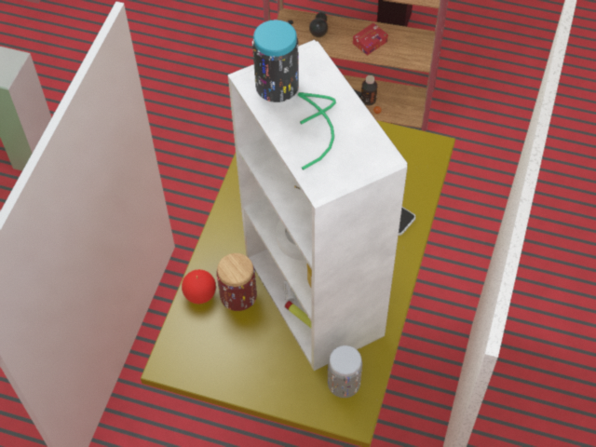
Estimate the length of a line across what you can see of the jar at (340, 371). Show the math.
Physical size ≈ 6.6 cm
Edge pixels: (328, 371), (360, 371)
Size in pixels = 360 - 328 = 32 px
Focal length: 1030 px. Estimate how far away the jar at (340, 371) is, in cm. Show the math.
Distance = focal length · physical size / size in pixels = 1030 · 6.6 / 32 = 212.4 cm
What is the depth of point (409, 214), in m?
2.430
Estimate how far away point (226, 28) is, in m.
4.030
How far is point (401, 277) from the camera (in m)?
2.349
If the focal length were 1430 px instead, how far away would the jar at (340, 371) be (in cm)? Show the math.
Distance = focal length · physical size / size in pixels = 1430 · 6.6 / 32 = 294.9 cm
